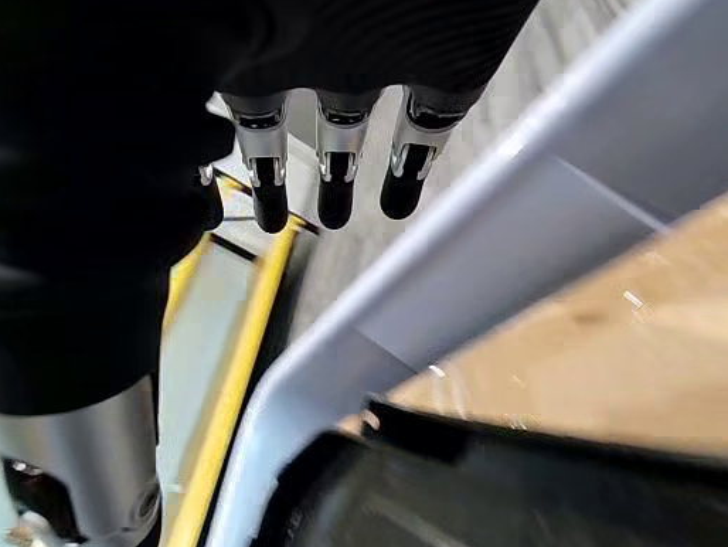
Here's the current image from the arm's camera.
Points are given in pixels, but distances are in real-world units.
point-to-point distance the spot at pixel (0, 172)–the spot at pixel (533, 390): 21.1 cm
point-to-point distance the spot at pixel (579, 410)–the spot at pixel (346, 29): 17.6 cm
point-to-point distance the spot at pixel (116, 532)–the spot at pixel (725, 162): 25.0 cm
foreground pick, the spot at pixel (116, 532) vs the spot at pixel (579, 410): The spot at pixel (116, 532)
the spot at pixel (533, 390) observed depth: 21.0 cm
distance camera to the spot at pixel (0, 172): 4.6 cm
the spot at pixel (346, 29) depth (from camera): 7.2 cm
